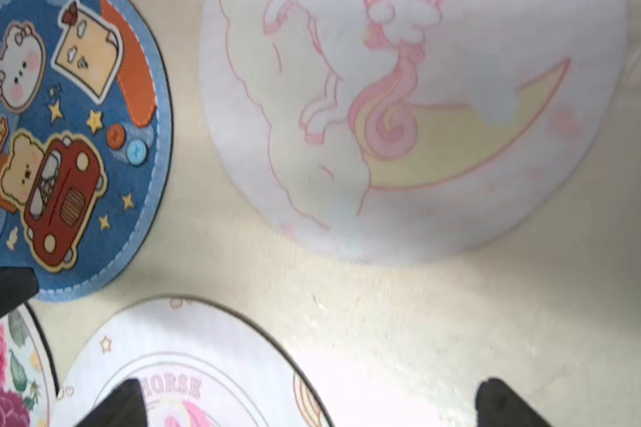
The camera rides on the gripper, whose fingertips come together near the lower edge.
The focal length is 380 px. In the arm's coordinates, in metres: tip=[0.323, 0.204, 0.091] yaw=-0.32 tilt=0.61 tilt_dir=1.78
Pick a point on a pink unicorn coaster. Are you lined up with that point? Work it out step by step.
Pink unicorn coaster: at (414, 25)
Spot straight below the gripper: (371, 323)
Error right in the image ≈ 0.019 m
Error up in the image ≈ 0.120 m
Image right, in the arm's axes = (cos(yaw), sin(yaw)) = (cos(-0.32), sin(-0.32)) = (0.949, -0.315)
Image up, in the arm's axes = (-sin(yaw), cos(yaw)) = (0.315, 0.949)
Move = error right · image right + error up · image up = 0.019 · (0.949, -0.315) + 0.120 · (0.315, 0.949) = (0.056, 0.108) m
Target = tip + move = (0.323, 0.204) + (0.056, 0.108) = (0.379, 0.312) m
Length of the move = √(0.056² + 0.108²) = 0.122 m
Lined up (within 0.02 m)? 0.122 ≥ 0.02, so no
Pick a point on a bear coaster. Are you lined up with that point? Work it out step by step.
Bear coaster: at (60, 154)
Spot straight below the gripper: (371, 323)
Error right in the image ≈ -0.186 m
Error up in the image ≈ 0.076 m
Image right, in the arm's axes = (cos(yaw), sin(yaw)) = (cos(-0.32), sin(-0.32)) = (0.949, -0.315)
Image up, in the arm's axes = (-sin(yaw), cos(yaw)) = (0.315, 0.949)
Move = error right · image right + error up · image up = -0.186 · (0.949, -0.315) + 0.076 · (0.315, 0.949) = (-0.153, 0.131) m
Target = tip + move = (0.323, 0.204) + (-0.153, 0.131) = (0.170, 0.335) m
Length of the move = √((-0.153)² + 0.131²) = 0.201 m
Lined up (within 0.02 m)? 0.201 ≥ 0.02, so no
